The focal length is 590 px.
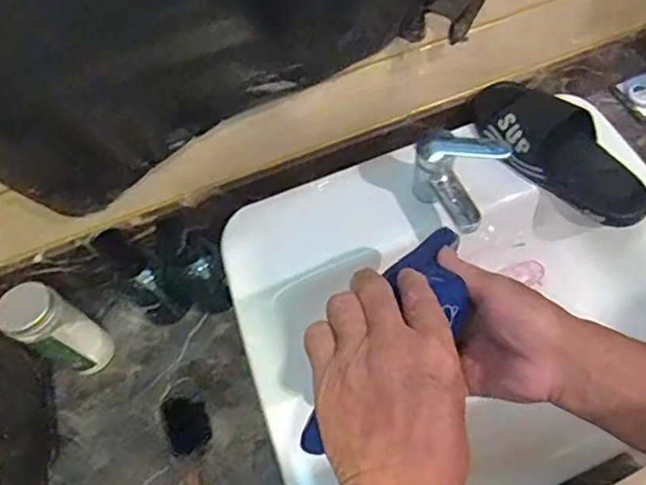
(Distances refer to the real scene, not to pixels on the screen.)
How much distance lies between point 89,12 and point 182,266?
343 mm

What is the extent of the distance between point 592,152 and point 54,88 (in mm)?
598

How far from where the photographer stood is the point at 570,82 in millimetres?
877

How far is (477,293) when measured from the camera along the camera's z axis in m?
0.452

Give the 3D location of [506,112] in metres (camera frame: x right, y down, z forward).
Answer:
(0.240, -0.169, 0.730)

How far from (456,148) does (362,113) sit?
189mm

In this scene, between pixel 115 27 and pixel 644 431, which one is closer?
pixel 644 431

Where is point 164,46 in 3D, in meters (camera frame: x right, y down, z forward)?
(-0.143, -0.184, 0.570)

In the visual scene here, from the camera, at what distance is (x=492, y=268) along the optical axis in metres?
0.827

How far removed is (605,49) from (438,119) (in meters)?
0.302

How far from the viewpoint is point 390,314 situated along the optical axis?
36.4 centimetres

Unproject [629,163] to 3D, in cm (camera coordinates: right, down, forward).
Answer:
(40.3, -10.3, 71.3)

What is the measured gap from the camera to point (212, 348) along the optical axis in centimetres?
81.5

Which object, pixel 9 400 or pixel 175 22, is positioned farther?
pixel 9 400

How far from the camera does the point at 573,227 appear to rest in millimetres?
801

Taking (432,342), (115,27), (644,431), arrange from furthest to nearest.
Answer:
1. (115,27)
2. (644,431)
3. (432,342)

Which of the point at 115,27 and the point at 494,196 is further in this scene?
the point at 494,196

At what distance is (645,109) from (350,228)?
0.546m

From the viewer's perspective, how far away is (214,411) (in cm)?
78.1

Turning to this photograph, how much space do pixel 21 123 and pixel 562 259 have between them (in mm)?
623

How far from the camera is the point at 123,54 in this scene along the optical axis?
1.841 ft

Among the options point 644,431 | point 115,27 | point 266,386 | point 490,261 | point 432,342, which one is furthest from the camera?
point 490,261

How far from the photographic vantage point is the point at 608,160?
0.705 m
